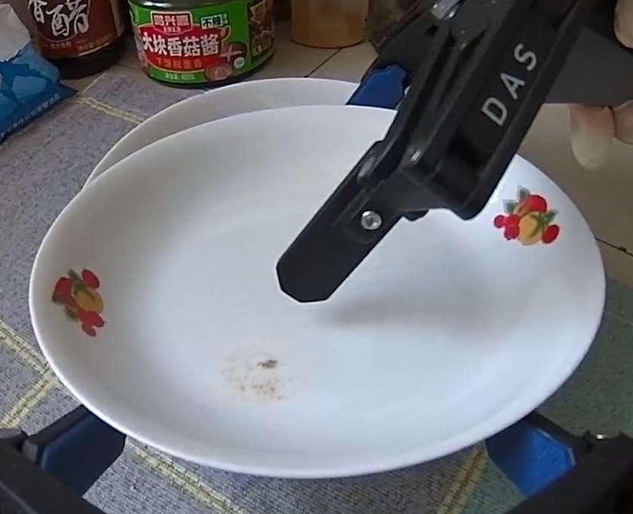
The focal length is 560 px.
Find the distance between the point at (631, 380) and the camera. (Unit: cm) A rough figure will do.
about 21cm

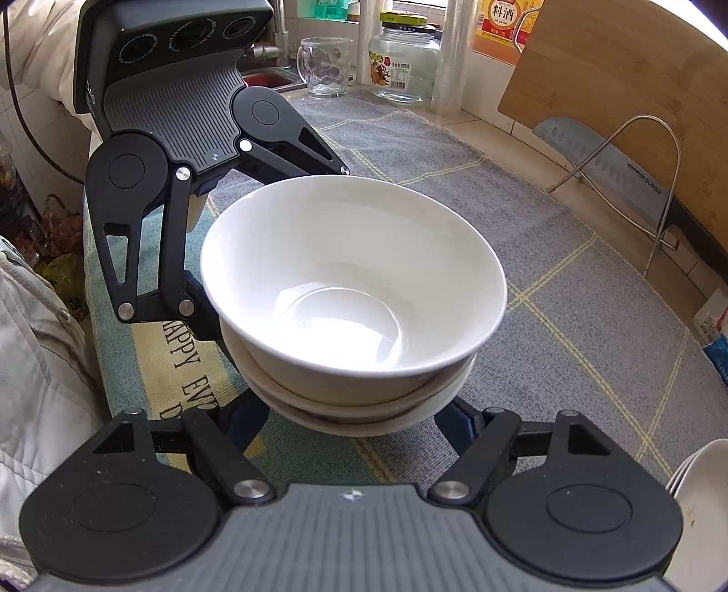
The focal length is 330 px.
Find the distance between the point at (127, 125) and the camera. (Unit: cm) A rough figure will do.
about 12cm

